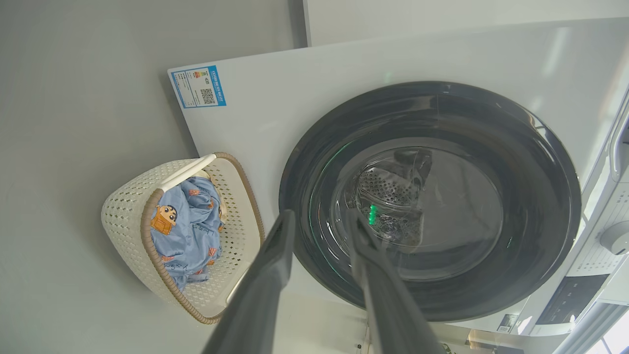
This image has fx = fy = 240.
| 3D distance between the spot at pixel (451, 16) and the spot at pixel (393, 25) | 15.4 cm. |
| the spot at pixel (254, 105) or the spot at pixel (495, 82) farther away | The spot at pixel (254, 105). |
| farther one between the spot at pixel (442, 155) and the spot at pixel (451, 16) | The spot at pixel (451, 16). |
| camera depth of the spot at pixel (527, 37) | 27.3 cm. |
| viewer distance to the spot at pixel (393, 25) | 69.5 cm. |
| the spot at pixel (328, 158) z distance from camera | 41.2 cm. |
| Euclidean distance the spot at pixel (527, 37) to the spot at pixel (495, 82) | 5.7 cm. |
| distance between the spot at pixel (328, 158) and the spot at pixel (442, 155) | 19.3 cm. |
